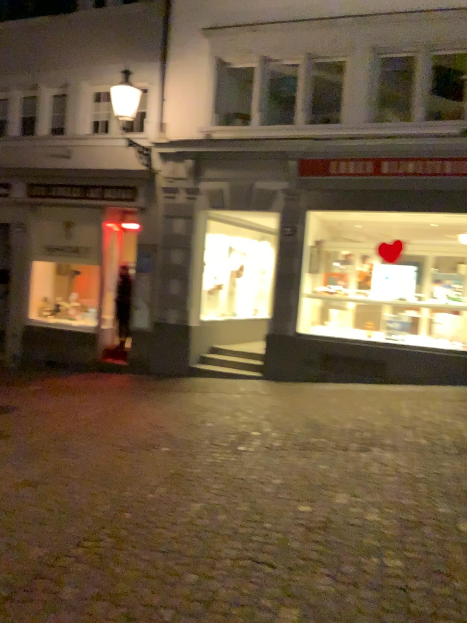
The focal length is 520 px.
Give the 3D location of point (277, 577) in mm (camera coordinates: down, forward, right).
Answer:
(1323, 2531, 218)

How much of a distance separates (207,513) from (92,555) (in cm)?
78

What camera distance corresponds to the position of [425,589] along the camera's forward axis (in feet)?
7.79

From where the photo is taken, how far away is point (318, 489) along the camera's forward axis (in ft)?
12.2

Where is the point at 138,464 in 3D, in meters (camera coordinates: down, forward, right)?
(1.31, 4.27, -0.77)

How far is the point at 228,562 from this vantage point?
269 cm

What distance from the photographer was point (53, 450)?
465 cm

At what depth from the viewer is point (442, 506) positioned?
337cm

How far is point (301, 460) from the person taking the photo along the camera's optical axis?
4.34 metres

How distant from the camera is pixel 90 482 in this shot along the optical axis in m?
3.95

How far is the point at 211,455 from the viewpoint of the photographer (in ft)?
14.6

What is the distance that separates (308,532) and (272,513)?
0.34 meters

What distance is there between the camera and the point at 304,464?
4.23 metres

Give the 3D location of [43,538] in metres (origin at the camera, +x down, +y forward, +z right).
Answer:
(1.37, 3.05, -1.11)
